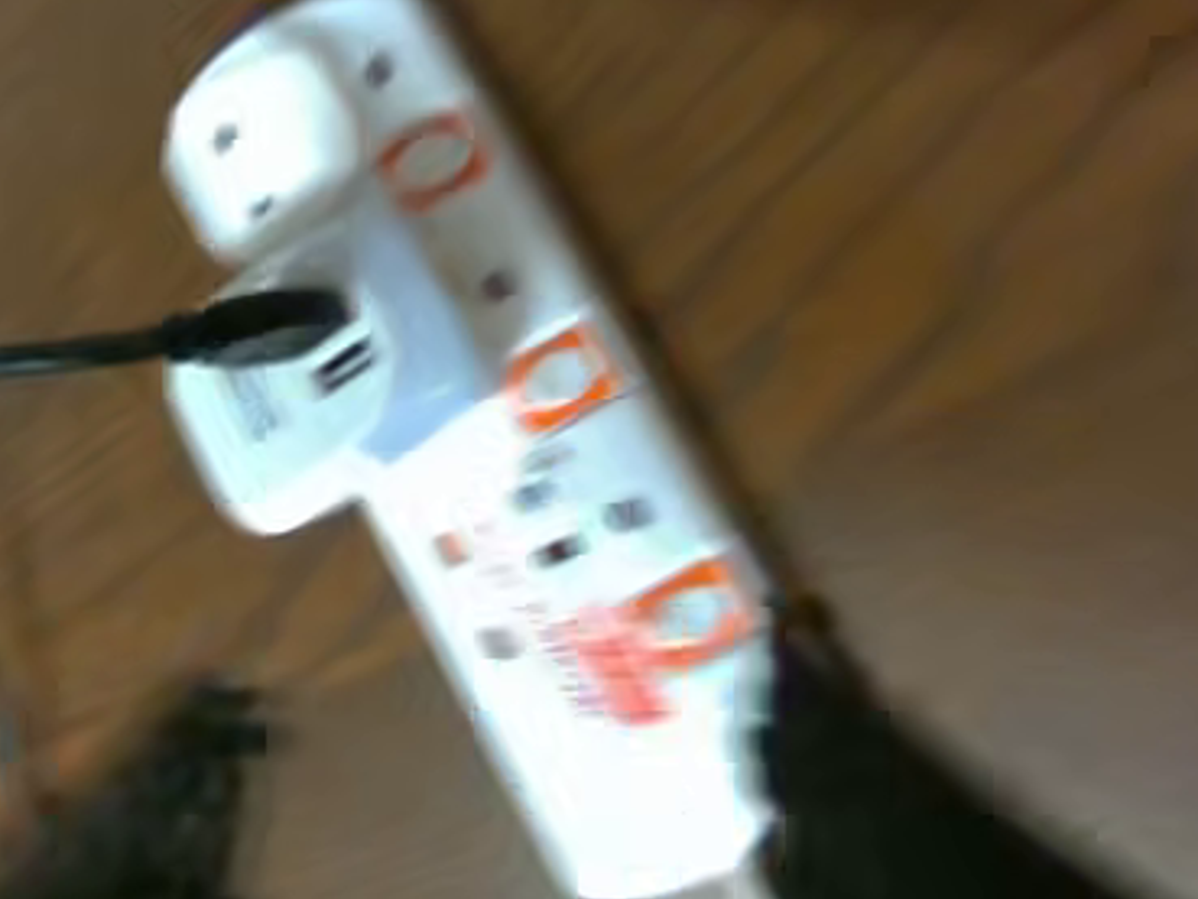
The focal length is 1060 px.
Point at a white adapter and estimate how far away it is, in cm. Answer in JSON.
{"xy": [404, 410], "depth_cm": 19.6}
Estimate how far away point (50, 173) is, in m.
0.298
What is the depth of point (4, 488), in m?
0.311
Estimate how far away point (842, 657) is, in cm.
22.1
